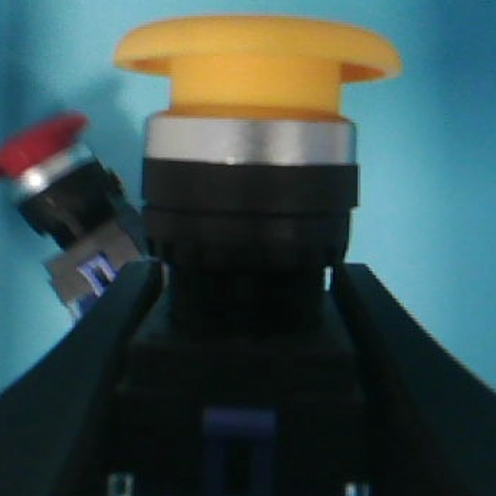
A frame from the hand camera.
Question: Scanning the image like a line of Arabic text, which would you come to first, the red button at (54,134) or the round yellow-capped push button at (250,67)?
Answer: The round yellow-capped push button.

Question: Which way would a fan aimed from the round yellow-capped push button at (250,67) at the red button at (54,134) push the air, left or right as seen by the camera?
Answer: Left.

